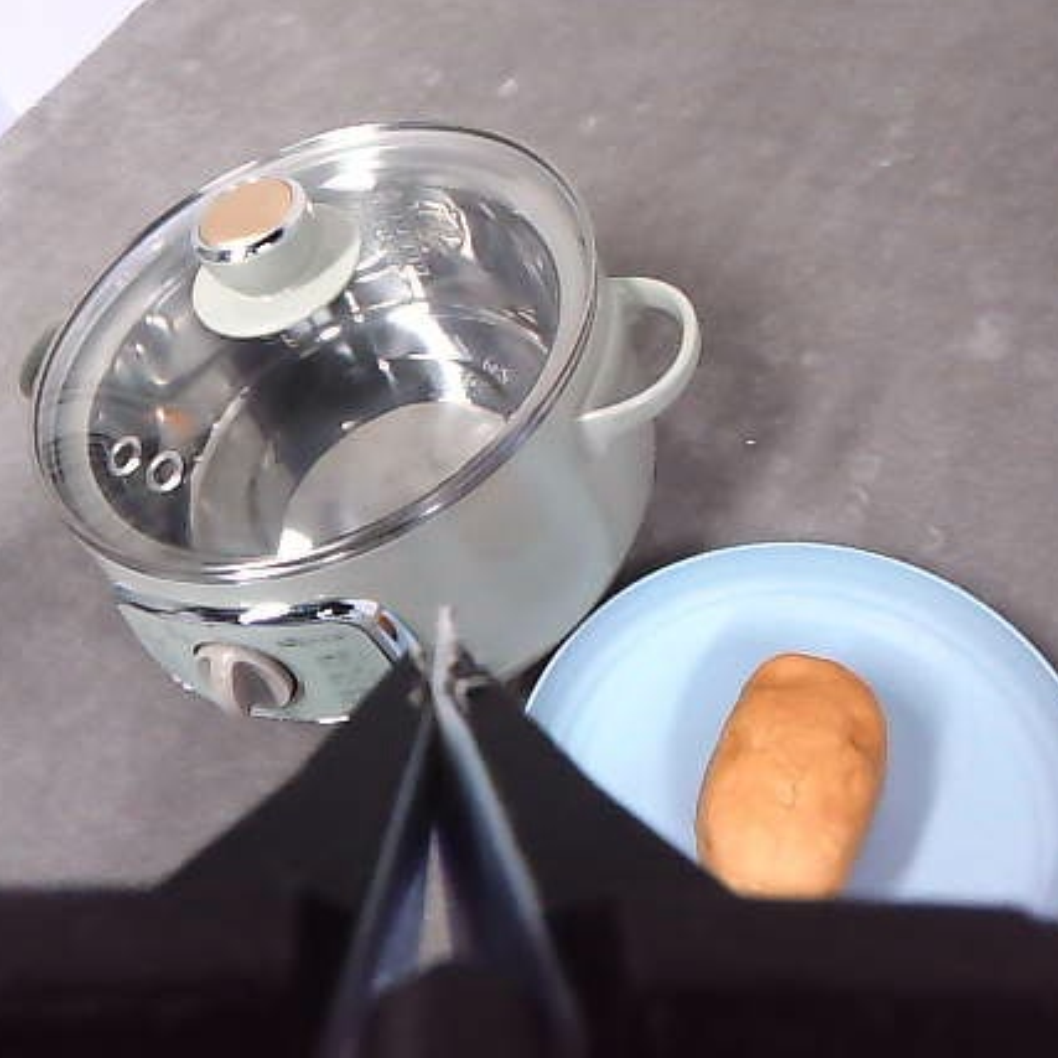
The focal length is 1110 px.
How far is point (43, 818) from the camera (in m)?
0.510
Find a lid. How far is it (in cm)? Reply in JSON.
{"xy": [345, 328], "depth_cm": 54.8}
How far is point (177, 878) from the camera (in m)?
0.080
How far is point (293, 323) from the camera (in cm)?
41.3
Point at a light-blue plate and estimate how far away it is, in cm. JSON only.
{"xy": [994, 816], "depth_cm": 38.3}
